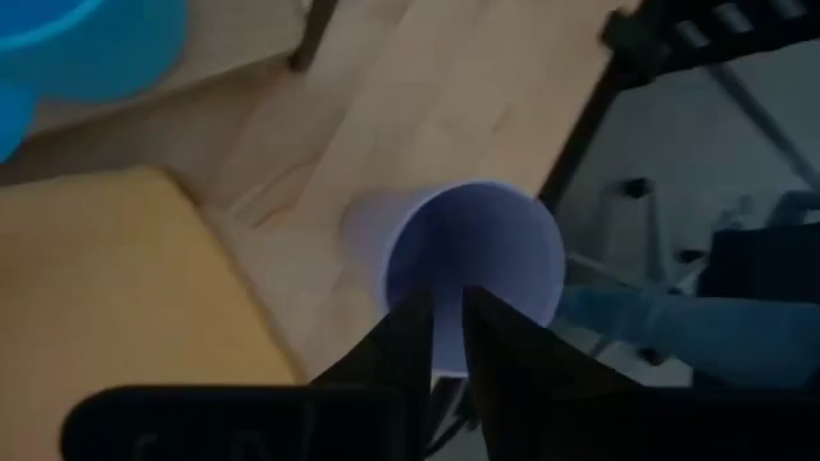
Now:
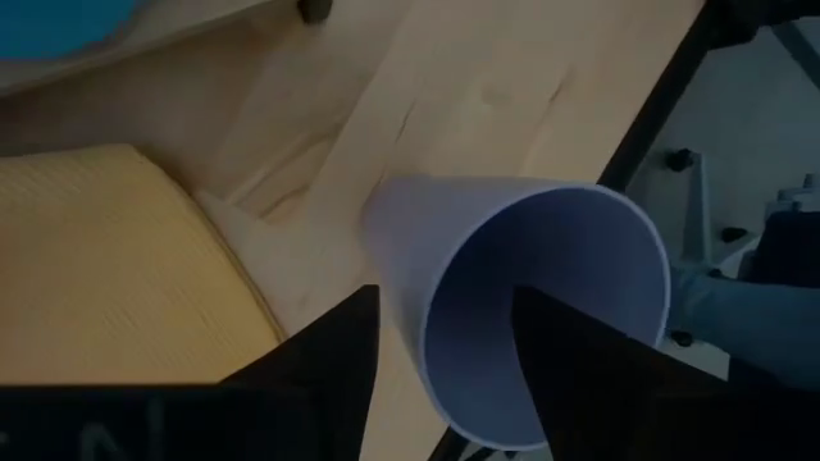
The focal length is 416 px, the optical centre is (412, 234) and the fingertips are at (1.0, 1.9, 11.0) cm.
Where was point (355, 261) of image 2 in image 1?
[336, 262]
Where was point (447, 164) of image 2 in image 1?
[411, 179]
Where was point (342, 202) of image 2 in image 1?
[324, 213]
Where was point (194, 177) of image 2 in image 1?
[201, 193]
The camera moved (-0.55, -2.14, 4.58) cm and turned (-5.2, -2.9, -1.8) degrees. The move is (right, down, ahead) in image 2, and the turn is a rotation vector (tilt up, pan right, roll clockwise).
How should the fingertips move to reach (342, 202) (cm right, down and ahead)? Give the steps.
Same point in image 1: (324, 213)
Lens distortion: small
Corrected for the turn = (324, 213) rotated by (5.2, 2.9, 1.8) degrees = (346, 173)
Parallax in y = 173 - 202 = -29 px
Pixels from centre = 173 - 234 = -61 px
Depth = (focal length * move down - pixels from centre * move ahead) / parallax = (416 * (-2.14) - (-61) * 4.58) / (-29) = (-890.24 - (-279.38)) / (-29) = -610.86 / (-29) = 21.1 cm
Right of the camera = (x - centre x) * depth / focal length = (342 - 412) * 21.1 / 416 = -3.6 cm
Down from the camera = (y - centre y) * depth / focal length = (202 - 234) * 21.1 / 416 = -1.6 cm
From the fingertips = (right, down, depth) - fingertips = (-3.6, -1.6, 21.1) - (1.0, 1.9, 11.0) = (-4.6, -3.5, 10.1) cm
Between the fingers? no
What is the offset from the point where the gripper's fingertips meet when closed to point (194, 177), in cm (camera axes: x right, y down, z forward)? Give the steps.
Same point in image 1: (201, 193)
Lens distortion: small
Corrected for the turn = (201, 193) rotated by (5.2, 2.9, 1.8) degrees = (226, 150)
Parallax in x = 226 - 194 = 32 px
Pixels from centre = 226 - 412 = -186 px
Depth = (focal length * move right - pixels from centre * move ahead) / parallax = (416 * (-0.55) - (-186) * 4.58) / 32 = (-228.8 - (-851.88)) / 32 = 623.08 / 32 = 19.5 cm
Right of the camera = (x - centre x) * depth / focal length = (194 - 412) * 19.5 / 416 = -10.2 cm
Down from the camera = (y - centre y) * depth / focal length = (177 - 234) * 19.5 / 416 = -2.7 cm
From the fingertips = (right, down, depth) - fingertips = (-10.2, -2.7, 19.5) - (1.0, 1.9, 11.0) = (-11.2, -4.6, 8.5) cm
Between the fingers? no
